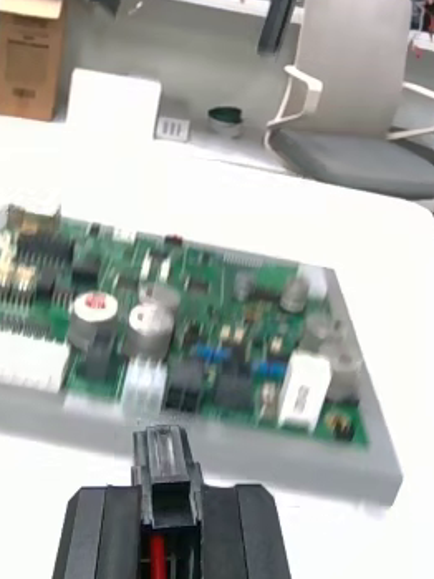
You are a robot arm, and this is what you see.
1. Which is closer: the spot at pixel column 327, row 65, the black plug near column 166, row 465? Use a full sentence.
Comparing the spot at pixel column 327, row 65 with the black plug near column 166, row 465, the nearer to the camera is the black plug near column 166, row 465.
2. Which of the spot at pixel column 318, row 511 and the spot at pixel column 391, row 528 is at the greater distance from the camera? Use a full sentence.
Between the spot at pixel column 318, row 511 and the spot at pixel column 391, row 528, the one lying at greater depth is the spot at pixel column 391, row 528.
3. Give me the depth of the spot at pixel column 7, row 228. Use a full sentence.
Seen from the camera, the spot at pixel column 7, row 228 lies at a depth of 33.7 centimeters.
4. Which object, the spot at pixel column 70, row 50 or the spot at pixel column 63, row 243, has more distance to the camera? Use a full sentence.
Of the spot at pixel column 70, row 50 and the spot at pixel column 63, row 243, the one with the larger depth is the spot at pixel column 70, row 50.
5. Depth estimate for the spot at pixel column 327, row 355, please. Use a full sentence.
Along the camera's viewing axis, the spot at pixel column 327, row 355 is 27.2 centimeters out.
